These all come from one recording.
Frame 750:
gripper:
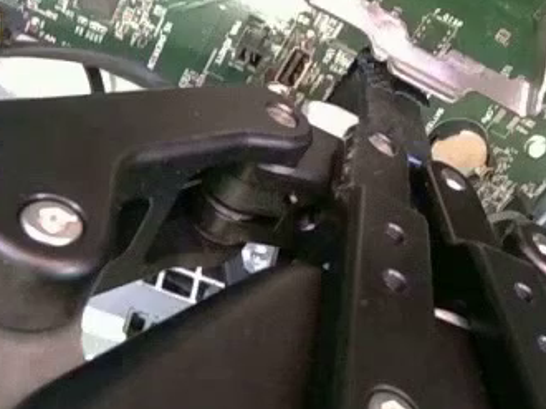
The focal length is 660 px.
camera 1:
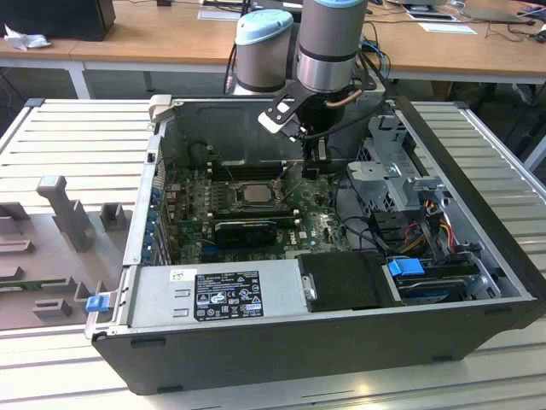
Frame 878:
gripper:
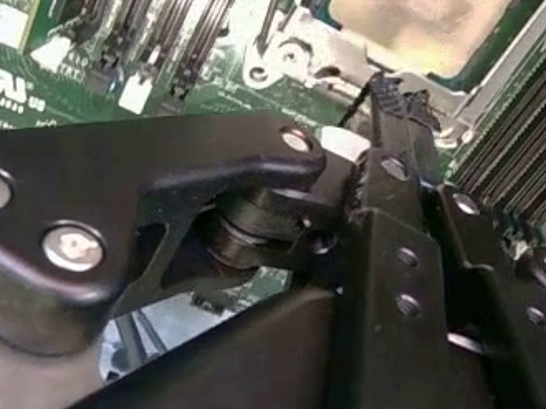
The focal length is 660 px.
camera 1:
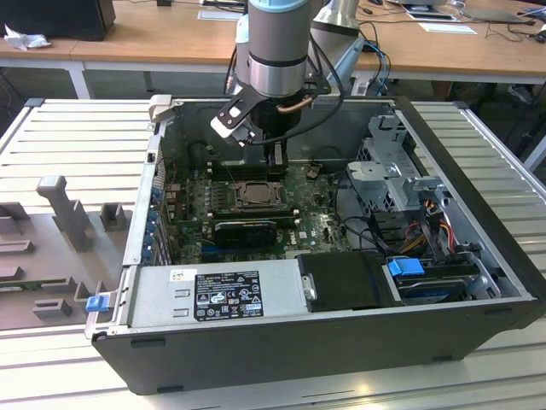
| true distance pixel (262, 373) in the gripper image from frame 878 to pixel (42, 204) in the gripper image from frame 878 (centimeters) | 3.0 |
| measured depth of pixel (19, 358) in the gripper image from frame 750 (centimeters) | 7.1 |
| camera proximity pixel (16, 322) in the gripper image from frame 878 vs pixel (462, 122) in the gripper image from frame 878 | pixel (16, 322) in the gripper image from frame 878 |
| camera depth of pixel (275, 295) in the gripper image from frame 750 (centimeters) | 8.3 |
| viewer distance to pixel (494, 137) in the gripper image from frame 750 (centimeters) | 21.3 |
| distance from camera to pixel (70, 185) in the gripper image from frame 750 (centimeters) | 7.9 |
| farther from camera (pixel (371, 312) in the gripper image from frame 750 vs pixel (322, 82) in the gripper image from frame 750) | pixel (322, 82) in the gripper image from frame 750 |
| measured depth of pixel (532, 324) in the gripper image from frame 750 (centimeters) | 8.8 |
